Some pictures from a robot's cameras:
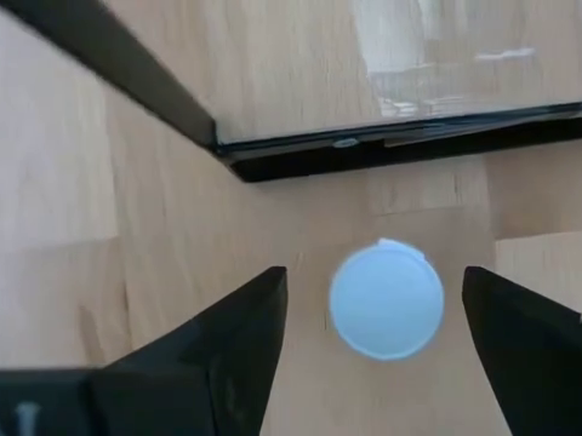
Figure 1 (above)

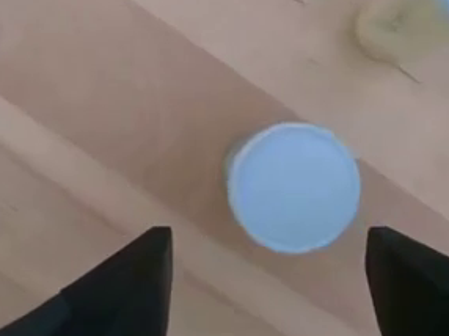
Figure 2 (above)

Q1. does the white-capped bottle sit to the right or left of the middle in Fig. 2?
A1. right

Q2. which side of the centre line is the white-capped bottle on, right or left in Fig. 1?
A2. right

